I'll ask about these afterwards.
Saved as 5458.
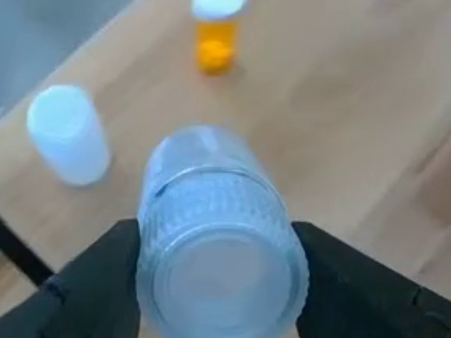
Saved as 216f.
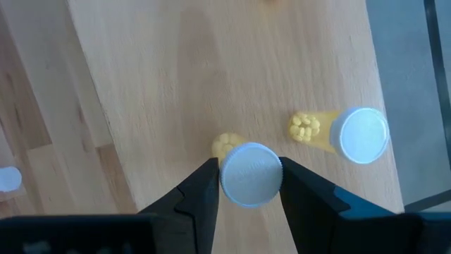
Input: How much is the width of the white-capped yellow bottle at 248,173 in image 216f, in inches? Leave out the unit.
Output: 1.1
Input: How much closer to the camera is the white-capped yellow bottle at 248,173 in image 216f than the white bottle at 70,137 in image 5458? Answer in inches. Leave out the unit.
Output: 5.4
